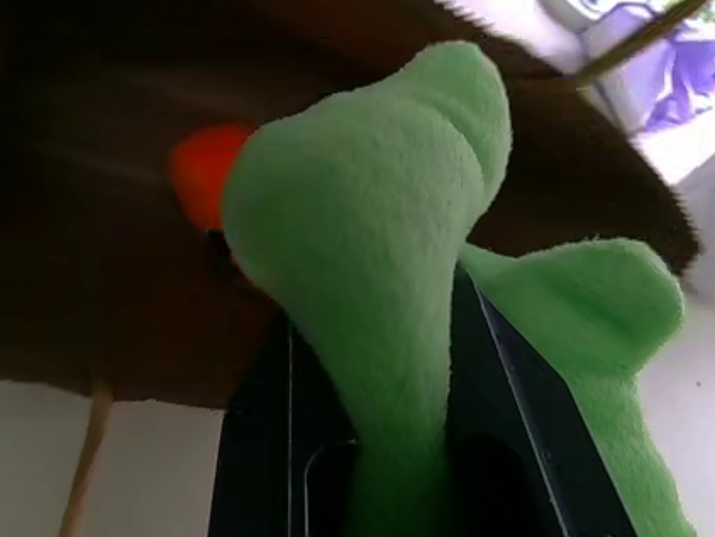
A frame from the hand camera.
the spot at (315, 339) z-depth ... 6.7 centimeters
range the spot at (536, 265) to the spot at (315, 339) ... 5.4 centimeters
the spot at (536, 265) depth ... 10.9 centimeters
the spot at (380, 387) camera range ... 6.3 centimeters
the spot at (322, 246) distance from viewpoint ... 6.6 centimeters
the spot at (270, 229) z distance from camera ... 6.8 centimeters
